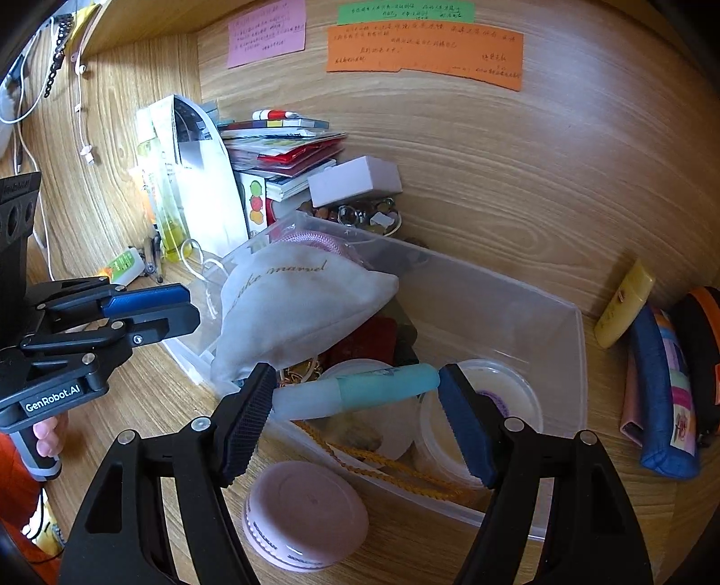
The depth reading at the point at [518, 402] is 4.7 in.
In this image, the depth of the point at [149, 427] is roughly 6.4 in.
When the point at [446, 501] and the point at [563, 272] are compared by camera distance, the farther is the point at [563, 272].
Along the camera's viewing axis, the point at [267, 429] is 6.9 in out.
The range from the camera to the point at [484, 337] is 8.7 in.
